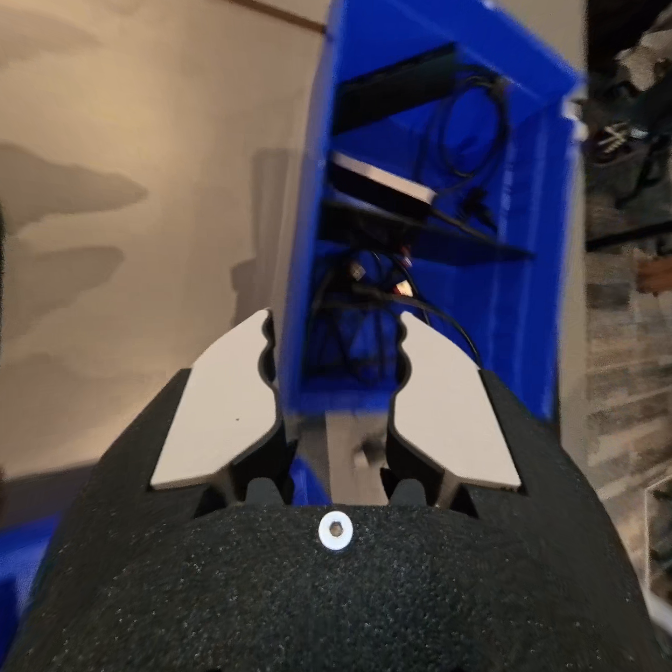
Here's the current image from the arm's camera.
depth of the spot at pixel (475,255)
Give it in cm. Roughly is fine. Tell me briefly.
Roughly 26 cm from the viewpoint.

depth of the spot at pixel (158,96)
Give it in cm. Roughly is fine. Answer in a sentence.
It's 21 cm away.

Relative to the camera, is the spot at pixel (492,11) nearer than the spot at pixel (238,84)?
yes

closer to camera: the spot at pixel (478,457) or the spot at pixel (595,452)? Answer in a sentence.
The spot at pixel (478,457) is closer to the camera.

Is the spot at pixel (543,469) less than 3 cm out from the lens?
no

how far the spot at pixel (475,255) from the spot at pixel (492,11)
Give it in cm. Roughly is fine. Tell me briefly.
Roughly 16 cm.

